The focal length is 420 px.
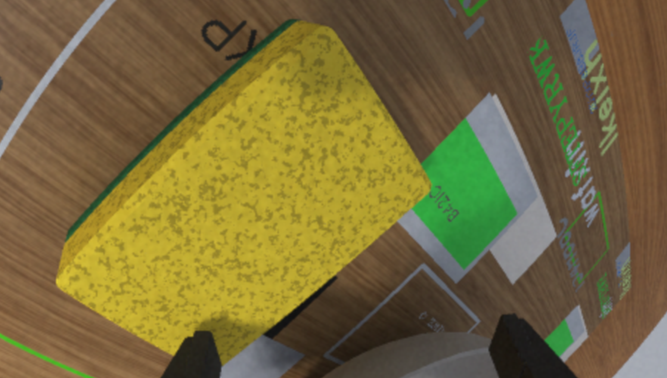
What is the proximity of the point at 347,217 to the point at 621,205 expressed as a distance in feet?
0.726

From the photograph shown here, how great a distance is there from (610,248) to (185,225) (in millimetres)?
280

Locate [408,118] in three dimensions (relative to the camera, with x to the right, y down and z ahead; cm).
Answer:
(2.3, -2.2, 12.9)

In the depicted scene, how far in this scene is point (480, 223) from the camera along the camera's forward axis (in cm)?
16.7

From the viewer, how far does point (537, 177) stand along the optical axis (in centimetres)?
17.1

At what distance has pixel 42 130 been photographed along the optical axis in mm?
85

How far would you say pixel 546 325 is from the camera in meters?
0.253

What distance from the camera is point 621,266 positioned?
27.6 centimetres

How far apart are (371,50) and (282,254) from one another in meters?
0.061

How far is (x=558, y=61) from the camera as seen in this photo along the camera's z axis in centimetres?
14.5

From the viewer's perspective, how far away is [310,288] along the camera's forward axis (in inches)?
4.34

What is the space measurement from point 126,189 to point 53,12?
0.046 metres

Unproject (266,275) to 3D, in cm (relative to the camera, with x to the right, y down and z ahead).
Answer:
(-1.7, 2.2, 10.2)

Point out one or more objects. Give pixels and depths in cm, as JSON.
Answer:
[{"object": "sponge", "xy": [245, 198], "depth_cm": 9.0}]

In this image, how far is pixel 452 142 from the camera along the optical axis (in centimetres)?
14.0
